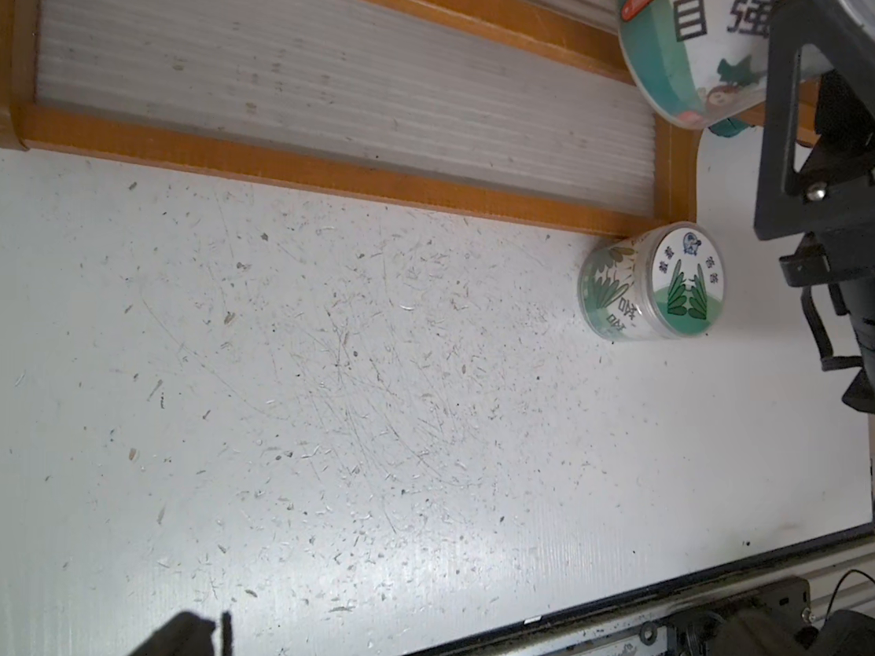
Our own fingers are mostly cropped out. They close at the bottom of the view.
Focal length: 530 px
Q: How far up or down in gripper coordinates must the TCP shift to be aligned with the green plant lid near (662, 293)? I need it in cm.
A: down: 6
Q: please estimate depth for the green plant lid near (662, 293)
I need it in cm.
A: 39
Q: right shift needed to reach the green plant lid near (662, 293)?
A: Yes
